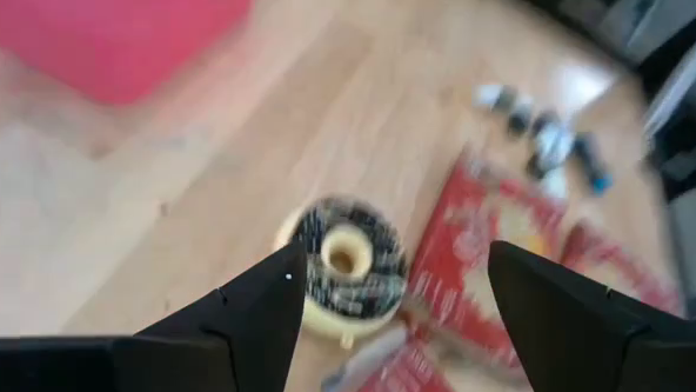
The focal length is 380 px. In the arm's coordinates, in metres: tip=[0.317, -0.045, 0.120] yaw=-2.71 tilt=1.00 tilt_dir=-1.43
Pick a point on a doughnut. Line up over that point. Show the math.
Doughnut: pixel (348, 264)
Where the gripper would land: (284, 343)
Offset right in the image ≈ 0.027 m
Offset up in the image ≈ 0.042 m
Image right, in the arm's axes = (cos(yaw), sin(yaw)) = (cos(-2.71), sin(-2.71)) = (-0.908, -0.418)
Image up, in the arm's axes = (-sin(yaw), cos(yaw)) = (0.418, -0.908)
Move = offset right · image right + offset up · image up = 0.027 · (-0.908, -0.418) + 0.042 · (0.418, -0.908) = (-0.007, -0.049) m
New position = tip + move = (0.317, -0.045) + (-0.007, -0.049) = (0.310, -0.094) m
Distance to move = √((-0.007)² + (-0.049)²) = 0.049 m
Lined up before moving (within 0.02 m)? 0.049 ≥ 0.02, so no
